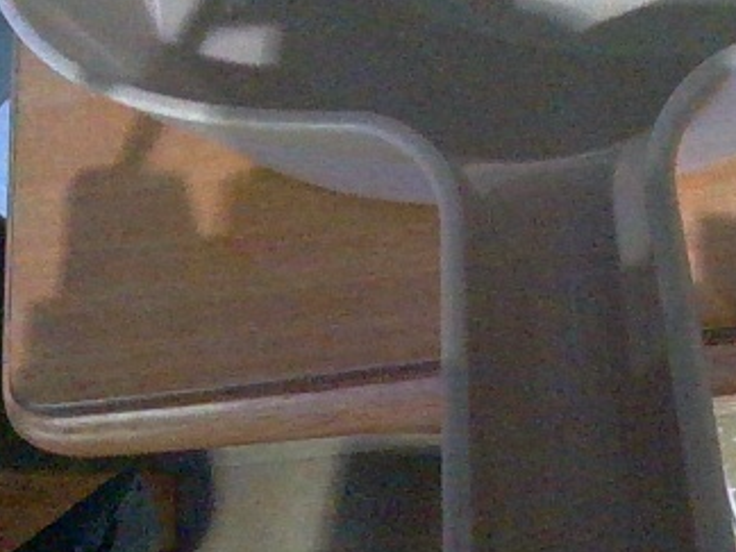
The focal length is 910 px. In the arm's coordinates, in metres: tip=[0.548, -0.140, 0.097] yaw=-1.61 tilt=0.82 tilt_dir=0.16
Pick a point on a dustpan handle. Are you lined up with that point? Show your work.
Dustpan handle: pixel (557, 516)
Where the gripper would land, going straight down: (510, 512)
Error right in the image ≈ 0.005 m
Error up in the image ≈ 0.000 m
Image right, in the arm's axes = (cos(yaw), sin(yaw)) = (cos(-1.61), sin(-1.61)) = (-0.039, -0.999)
Image up, in the arm's axes = (-sin(yaw), cos(yaw)) = (0.999, -0.039)
Move = error right · image right + error up · image up = 0.005 · (-0.039, -0.999) + 0.000 · (0.999, -0.039) = (0.000, -0.005) m
Goal = tip + move = (0.548, -0.140) + (0.000, -0.005) = (0.548, -0.145) m
Length of the move = √(0.000² + (-0.005)²) = 0.005 m
Lined up (within 0.02 m)? 0.005 < 0.02, so yes
